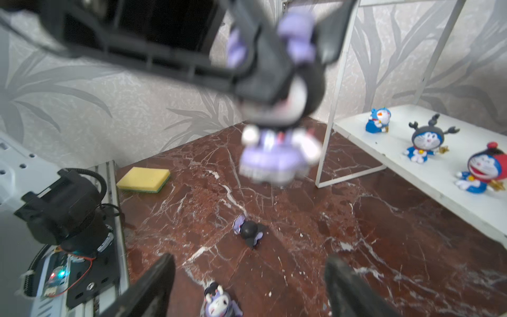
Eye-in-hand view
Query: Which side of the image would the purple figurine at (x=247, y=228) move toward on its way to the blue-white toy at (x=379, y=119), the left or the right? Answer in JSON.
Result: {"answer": "right"}
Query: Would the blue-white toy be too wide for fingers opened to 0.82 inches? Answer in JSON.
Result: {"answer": true}
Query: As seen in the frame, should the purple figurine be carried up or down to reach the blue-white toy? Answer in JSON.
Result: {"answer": "up"}
